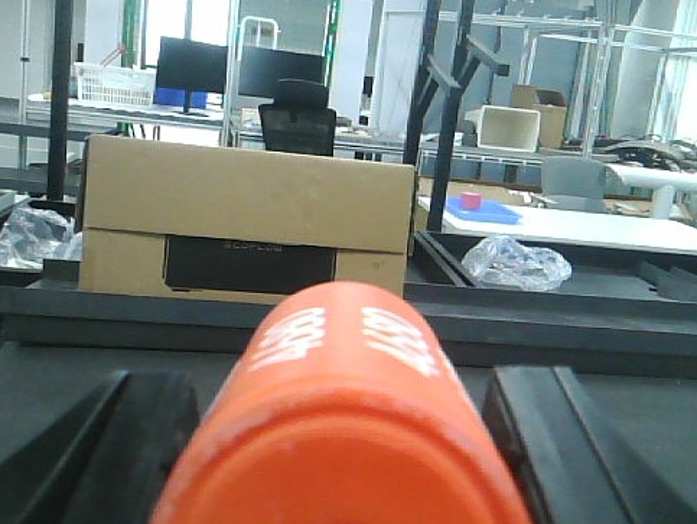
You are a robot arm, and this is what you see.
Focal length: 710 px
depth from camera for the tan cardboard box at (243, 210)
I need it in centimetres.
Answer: The tan cardboard box at (243, 210) sits about 96.5 cm away.
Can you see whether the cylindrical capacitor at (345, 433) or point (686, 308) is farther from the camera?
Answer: Looks like point (686, 308).
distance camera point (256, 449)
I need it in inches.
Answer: That's 3.2 in.
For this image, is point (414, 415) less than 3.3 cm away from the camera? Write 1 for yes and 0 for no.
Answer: 0
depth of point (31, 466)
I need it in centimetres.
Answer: Approximately 8.1 cm.
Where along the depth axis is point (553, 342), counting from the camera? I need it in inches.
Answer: That's 42.0 in.
